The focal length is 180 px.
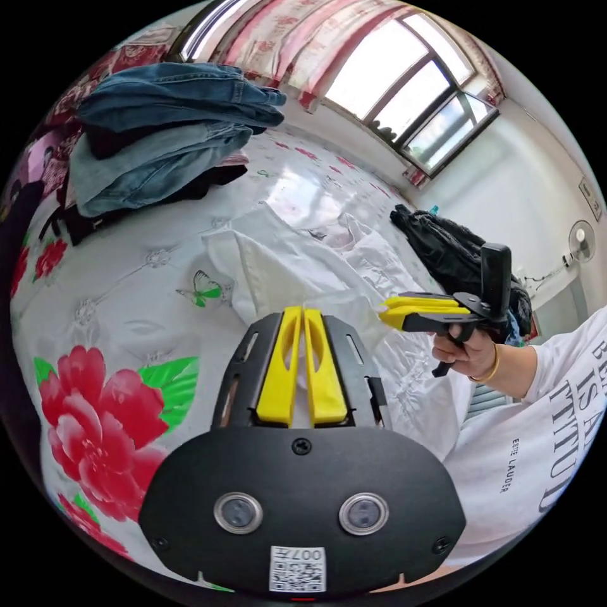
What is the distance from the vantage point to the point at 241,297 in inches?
7.22

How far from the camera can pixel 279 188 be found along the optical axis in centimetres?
36.9

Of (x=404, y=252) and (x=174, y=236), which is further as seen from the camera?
(x=404, y=252)

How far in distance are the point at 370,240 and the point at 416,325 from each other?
0.923 ft

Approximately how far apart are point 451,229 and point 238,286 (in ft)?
3.16

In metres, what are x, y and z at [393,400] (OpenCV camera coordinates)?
(0.133, 0.138, 0.228)

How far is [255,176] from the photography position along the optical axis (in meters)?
0.35

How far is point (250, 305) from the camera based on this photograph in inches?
7.26

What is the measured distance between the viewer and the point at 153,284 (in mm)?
150

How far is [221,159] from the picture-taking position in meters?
0.22

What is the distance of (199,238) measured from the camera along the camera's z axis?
0.20m

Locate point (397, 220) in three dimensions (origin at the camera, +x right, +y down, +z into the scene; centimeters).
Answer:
(41.5, -39.4, 68.3)

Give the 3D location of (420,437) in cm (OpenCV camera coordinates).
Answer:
(19.3, 21.6, 21.4)

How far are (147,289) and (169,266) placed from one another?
0.124ft

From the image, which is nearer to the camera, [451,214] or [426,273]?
[426,273]

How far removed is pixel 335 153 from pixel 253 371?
1584 millimetres

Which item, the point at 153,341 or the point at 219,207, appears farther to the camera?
the point at 219,207

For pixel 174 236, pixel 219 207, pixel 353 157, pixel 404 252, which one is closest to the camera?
pixel 174 236

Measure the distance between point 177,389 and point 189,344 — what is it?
0.145 ft

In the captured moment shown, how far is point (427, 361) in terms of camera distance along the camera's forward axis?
0.31 meters

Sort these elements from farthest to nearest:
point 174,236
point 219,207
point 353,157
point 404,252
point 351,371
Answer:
point 353,157
point 404,252
point 219,207
point 174,236
point 351,371

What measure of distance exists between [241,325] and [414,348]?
12.59 inches

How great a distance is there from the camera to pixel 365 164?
1333 millimetres
